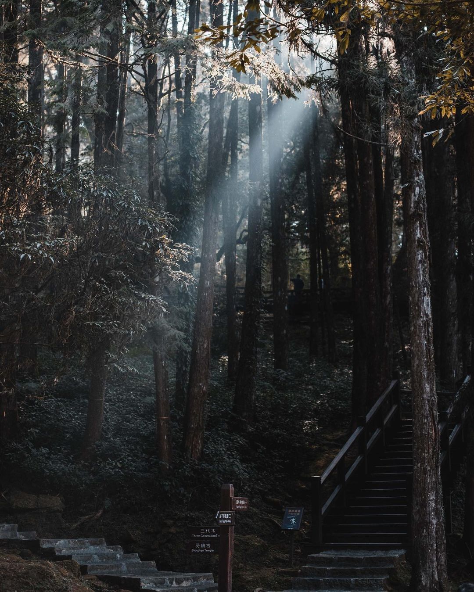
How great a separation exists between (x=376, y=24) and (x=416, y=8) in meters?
4.78

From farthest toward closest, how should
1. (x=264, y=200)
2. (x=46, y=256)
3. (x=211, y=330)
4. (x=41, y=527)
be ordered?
(x=264, y=200) > (x=211, y=330) > (x=41, y=527) > (x=46, y=256)

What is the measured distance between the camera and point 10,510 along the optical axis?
10320 mm

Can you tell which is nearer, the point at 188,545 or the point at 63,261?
the point at 188,545

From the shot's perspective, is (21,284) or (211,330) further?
(211,330)

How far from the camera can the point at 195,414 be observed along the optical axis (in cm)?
1324

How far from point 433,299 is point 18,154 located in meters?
17.3

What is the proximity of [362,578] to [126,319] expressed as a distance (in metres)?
5.30

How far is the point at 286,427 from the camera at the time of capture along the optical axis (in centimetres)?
1766

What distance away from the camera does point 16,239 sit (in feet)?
28.9

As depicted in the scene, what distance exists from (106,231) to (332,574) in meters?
6.30

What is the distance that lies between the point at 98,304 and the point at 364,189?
773cm

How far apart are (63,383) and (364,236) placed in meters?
8.36

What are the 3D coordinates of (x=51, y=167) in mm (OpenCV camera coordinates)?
(-3022, -2091, 9781)

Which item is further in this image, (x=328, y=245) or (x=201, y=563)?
(x=328, y=245)

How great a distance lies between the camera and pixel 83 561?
338 inches

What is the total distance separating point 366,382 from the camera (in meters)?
15.6

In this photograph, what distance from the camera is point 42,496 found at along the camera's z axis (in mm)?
10672

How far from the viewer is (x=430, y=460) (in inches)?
333

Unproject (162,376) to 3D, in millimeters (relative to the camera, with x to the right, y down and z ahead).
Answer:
(-1579, 1704, 12695)

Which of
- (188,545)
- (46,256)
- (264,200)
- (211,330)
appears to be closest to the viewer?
(188,545)

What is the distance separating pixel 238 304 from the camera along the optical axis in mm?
30578

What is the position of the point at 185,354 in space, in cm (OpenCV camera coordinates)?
(-134, 154, 1580)
